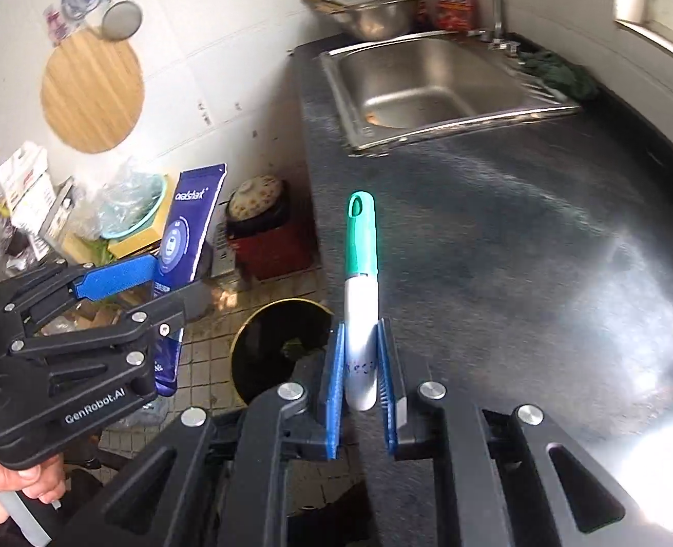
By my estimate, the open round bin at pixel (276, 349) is 71.3 centimetres from the camera.
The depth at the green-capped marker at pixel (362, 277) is 12.8 centimetres.
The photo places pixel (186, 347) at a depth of 123.4 centimetres.
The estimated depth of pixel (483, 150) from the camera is 34.7 centimetres.
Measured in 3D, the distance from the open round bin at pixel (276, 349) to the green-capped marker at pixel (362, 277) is 62.9 centimetres.
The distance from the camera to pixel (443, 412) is 6.7 centimetres.
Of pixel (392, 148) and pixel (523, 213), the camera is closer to pixel (523, 213).
